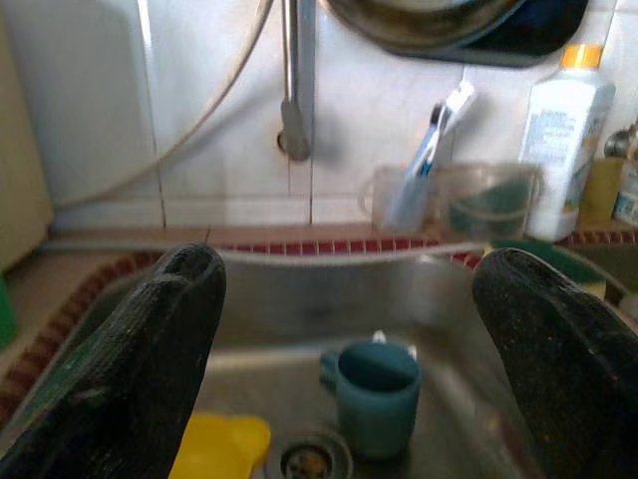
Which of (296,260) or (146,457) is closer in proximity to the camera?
(146,457)

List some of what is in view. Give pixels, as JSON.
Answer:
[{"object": "teal mug", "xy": [375, 394]}]

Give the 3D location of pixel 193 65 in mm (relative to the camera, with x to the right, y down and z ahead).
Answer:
(-145, -194, 450)

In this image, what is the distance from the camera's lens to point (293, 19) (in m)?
0.42

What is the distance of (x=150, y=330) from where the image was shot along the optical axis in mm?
65

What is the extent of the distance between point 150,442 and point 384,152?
1.633 feet

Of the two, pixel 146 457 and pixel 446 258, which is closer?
pixel 146 457

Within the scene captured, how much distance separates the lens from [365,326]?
506 mm

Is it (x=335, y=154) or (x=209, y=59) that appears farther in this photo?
(x=335, y=154)

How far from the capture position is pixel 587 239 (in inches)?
21.26

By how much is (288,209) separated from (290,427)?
10.31 inches

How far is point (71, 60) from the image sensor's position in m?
0.43

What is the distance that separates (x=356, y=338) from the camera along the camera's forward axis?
508 mm

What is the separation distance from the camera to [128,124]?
0.46m

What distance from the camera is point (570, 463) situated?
0.07 metres

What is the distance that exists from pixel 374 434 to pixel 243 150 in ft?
1.14

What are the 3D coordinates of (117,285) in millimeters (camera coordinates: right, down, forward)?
(-204, 48, 395)

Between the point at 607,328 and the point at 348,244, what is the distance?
1.378ft
